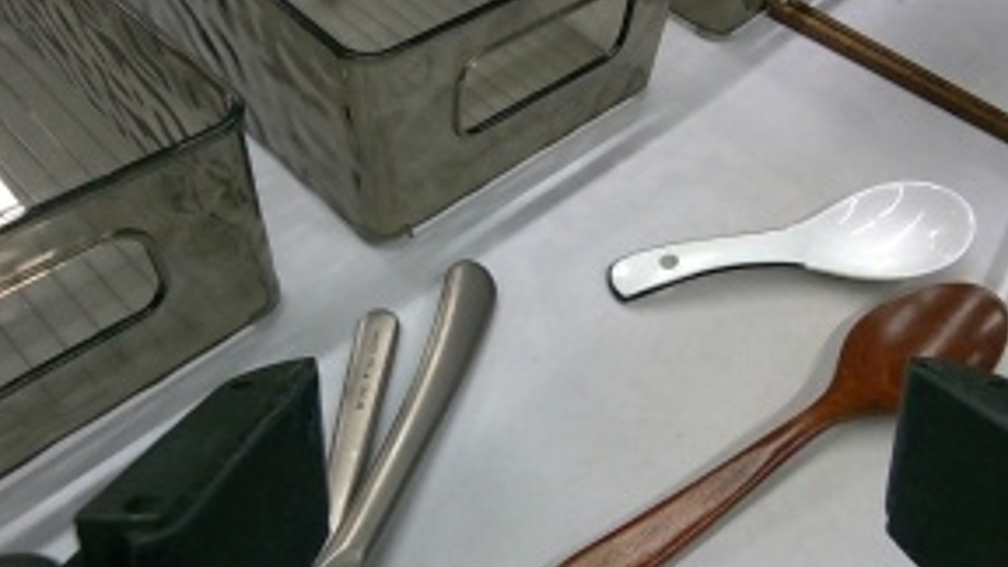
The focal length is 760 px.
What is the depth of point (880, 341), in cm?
24.6
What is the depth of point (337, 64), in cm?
20.4
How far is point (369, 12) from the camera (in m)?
0.33
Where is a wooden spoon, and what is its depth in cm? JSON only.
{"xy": [943, 320], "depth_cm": 24.8}
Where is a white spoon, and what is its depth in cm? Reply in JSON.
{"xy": [890, 232], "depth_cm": 27.6}
